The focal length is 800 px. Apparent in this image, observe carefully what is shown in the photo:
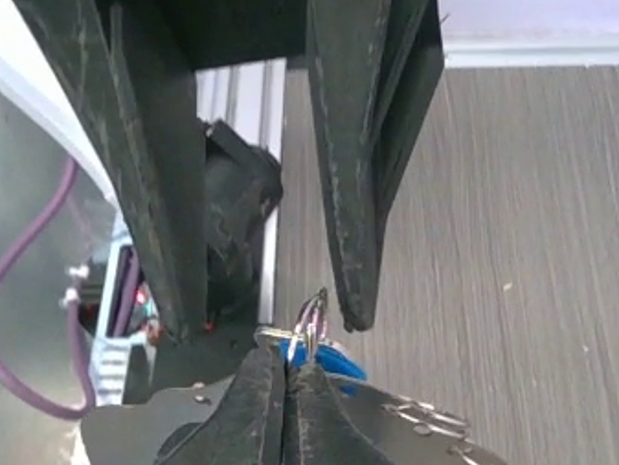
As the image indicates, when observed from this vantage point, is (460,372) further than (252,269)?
No

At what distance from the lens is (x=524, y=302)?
0.566 metres

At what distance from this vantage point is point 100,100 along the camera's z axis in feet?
0.533

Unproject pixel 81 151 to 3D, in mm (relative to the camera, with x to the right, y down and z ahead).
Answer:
(-132, -46, 461)

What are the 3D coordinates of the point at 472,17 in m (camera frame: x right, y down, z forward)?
(0.156, -0.204, 0.773)

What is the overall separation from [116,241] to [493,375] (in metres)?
0.298

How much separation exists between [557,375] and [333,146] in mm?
423

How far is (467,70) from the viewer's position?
0.697 m

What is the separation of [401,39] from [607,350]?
0.422 metres

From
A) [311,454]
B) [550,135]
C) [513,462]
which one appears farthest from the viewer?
[550,135]

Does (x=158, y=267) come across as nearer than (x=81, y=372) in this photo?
Yes

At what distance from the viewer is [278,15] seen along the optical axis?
193mm

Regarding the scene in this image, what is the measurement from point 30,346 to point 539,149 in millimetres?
420

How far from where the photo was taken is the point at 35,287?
0.593 metres

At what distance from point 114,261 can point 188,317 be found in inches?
17.41

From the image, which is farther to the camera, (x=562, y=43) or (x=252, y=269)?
(x=562, y=43)

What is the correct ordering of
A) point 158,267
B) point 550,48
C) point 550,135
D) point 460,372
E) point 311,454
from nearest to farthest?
point 311,454 < point 158,267 < point 460,372 < point 550,135 < point 550,48

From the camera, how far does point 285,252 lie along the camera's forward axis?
604 millimetres

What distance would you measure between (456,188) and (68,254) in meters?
0.304

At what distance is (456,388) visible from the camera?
0.532 metres

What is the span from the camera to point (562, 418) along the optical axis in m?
0.516

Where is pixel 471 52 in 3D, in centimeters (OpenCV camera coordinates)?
(14.4, -15.9, 71.9)

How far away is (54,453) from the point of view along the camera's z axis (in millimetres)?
519
